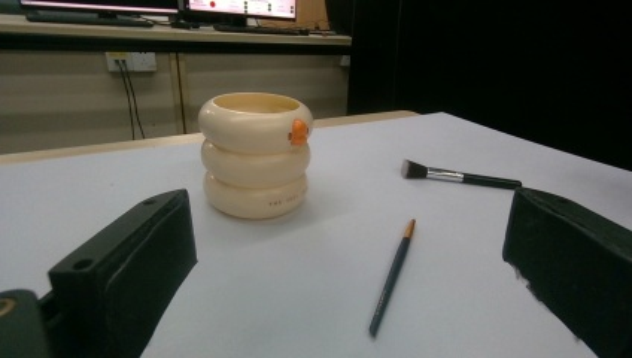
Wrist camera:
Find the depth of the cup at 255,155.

Approximately 271 millimetres

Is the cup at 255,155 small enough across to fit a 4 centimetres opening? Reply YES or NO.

NO

